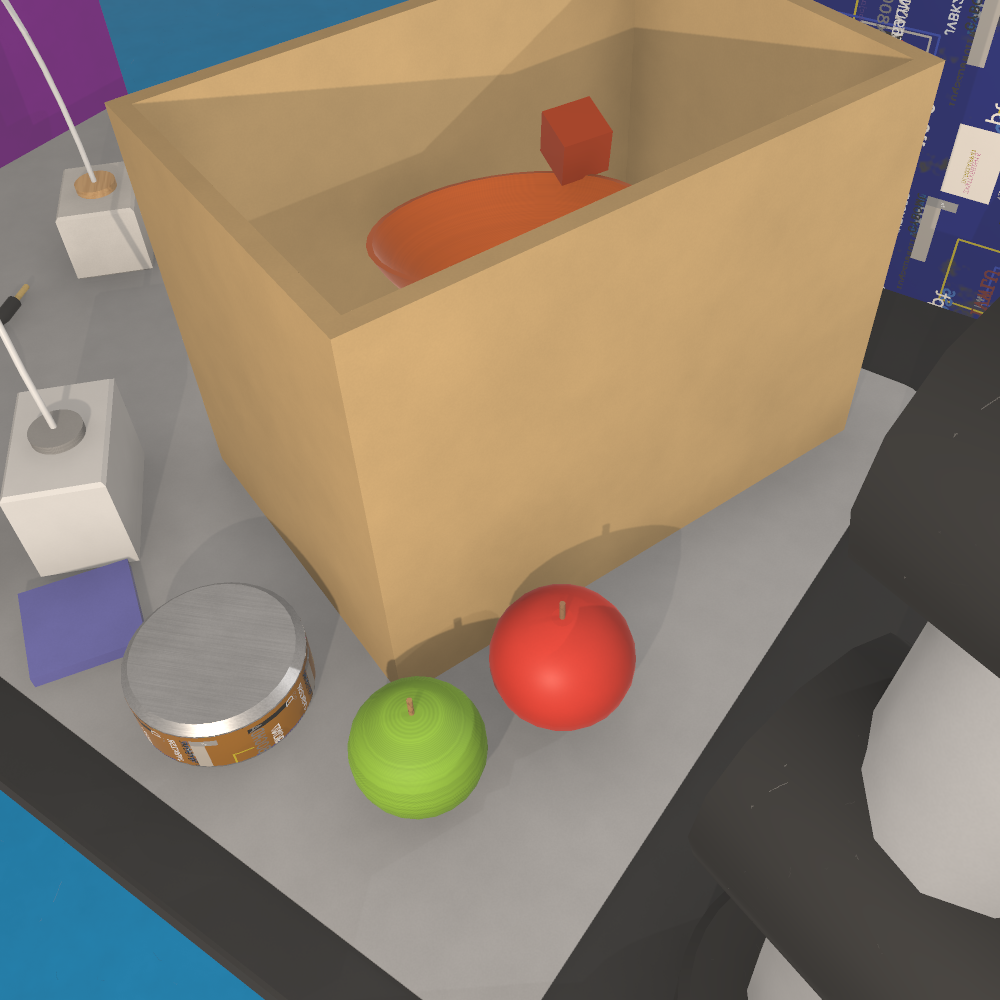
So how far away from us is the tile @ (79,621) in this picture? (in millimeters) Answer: 547 mm or so.
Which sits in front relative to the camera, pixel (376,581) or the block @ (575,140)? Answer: Going with pixel (376,581).
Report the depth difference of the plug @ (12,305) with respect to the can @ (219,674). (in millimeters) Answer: The gap is 234 mm.
